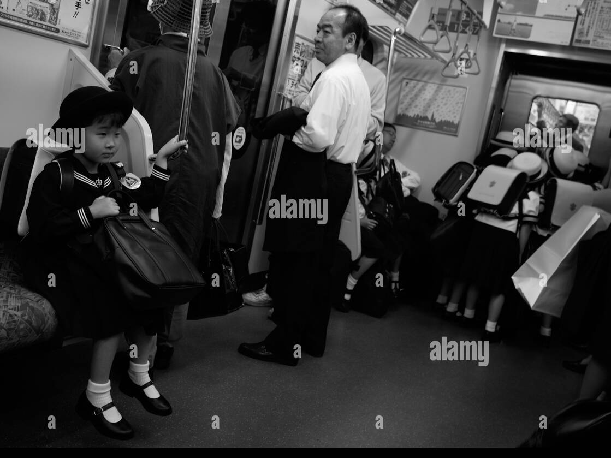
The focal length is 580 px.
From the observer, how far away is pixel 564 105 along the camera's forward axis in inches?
240

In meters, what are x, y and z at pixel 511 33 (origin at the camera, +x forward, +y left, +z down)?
(5.98, -2.09, -1.99)

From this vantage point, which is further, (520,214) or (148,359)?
(520,214)

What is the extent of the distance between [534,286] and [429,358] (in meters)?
0.94

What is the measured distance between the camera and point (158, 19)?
8.71ft

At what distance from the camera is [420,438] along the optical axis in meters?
2.95

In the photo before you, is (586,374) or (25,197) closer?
(25,197)

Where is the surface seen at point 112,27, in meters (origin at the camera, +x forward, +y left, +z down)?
(2.97, 0.98, -1.02)

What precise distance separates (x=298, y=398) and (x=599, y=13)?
490cm

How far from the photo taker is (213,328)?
383cm

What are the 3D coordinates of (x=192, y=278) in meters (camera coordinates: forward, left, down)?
(2.27, 0.44, 0.19)

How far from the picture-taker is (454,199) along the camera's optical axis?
5.14 m

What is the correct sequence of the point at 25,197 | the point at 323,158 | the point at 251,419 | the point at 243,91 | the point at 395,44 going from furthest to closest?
the point at 395,44 > the point at 243,91 > the point at 323,158 > the point at 251,419 > the point at 25,197

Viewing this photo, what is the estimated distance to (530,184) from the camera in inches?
196

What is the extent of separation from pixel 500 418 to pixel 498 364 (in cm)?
103

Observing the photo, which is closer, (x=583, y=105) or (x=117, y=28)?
(x=117, y=28)

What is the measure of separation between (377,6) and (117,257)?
10.6 ft

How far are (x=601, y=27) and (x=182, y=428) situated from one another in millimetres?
5420

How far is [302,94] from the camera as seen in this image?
4.15 meters

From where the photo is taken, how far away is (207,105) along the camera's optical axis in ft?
9.19

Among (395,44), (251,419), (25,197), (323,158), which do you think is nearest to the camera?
(25,197)

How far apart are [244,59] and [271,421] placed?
8.30 ft

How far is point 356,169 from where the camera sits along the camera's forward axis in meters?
4.81
